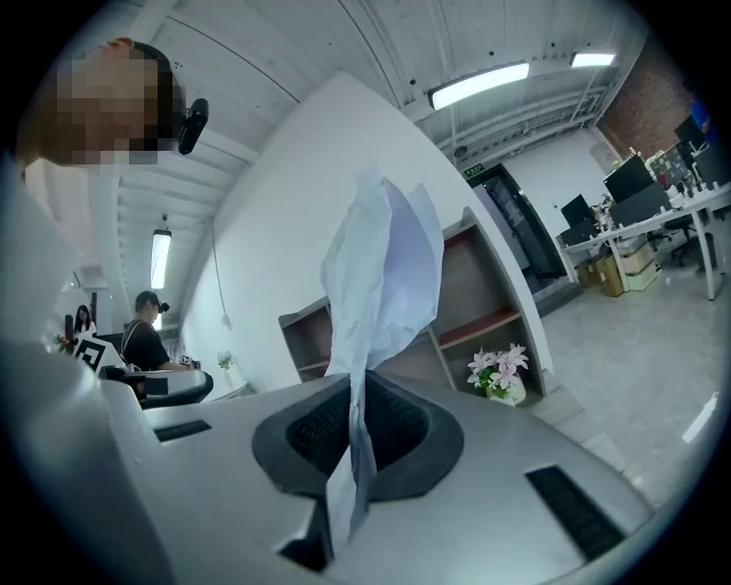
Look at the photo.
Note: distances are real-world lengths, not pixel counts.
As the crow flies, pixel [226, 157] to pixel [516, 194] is 419 centimeters.
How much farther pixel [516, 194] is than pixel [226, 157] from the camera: 126 centimeters.
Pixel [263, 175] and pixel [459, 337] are 156 centimeters apart.
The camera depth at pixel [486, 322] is 45 centimeters.
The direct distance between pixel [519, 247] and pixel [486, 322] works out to 357 centimeters.
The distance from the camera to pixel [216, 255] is 142 centimeters.
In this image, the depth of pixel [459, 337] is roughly 45 centimeters.
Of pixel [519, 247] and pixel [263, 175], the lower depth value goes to pixel [263, 175].
